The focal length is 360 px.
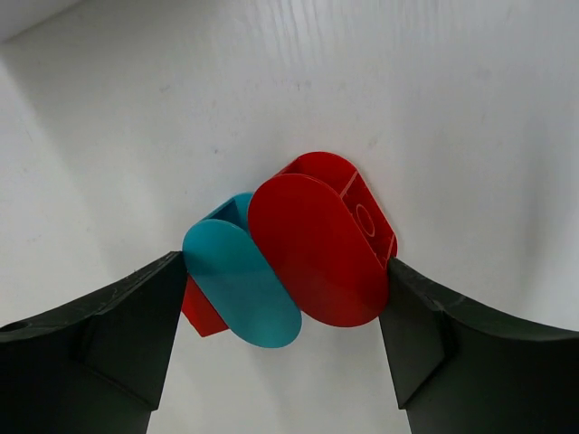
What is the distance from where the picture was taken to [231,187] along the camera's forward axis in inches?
6.47

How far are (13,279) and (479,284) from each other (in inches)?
10.74

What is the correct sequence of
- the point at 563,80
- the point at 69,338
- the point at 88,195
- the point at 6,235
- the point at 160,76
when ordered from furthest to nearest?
the point at 6,235, the point at 88,195, the point at 160,76, the point at 563,80, the point at 69,338

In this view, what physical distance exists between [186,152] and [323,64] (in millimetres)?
72

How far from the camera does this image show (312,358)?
201 millimetres

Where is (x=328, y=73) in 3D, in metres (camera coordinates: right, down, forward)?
(0.014, -0.057, 0.135)

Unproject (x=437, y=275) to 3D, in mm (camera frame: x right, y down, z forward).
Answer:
(67, 24, 162)

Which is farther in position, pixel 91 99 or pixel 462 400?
pixel 91 99

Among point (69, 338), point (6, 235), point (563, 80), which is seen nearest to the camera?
point (69, 338)

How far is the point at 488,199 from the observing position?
0.14 m

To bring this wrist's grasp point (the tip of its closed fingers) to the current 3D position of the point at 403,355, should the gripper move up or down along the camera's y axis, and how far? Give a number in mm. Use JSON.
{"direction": "down", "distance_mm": 26}

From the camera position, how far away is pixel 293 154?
15.1 centimetres

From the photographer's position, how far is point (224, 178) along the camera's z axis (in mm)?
163

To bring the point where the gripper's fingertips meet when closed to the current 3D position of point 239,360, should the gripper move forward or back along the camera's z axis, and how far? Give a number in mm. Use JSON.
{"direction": "forward", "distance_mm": 65}

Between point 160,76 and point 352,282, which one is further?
point 160,76

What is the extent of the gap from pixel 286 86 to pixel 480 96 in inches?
2.85

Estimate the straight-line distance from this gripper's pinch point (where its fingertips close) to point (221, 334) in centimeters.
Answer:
8.4

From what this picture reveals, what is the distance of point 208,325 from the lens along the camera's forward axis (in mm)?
159

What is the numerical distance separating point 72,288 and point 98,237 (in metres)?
0.05

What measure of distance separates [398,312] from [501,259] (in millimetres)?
68

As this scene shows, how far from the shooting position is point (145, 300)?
10.8 cm

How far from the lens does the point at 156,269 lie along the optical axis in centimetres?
12.2

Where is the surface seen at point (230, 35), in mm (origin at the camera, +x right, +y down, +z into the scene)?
(-24, -72, 136)

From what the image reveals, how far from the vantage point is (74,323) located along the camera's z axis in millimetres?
77

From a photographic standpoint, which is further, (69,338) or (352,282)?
(352,282)

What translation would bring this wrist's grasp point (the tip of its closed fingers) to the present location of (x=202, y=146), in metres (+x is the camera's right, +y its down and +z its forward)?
(-0.034, -0.050, 0.009)

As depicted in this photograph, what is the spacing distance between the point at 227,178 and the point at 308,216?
60 mm
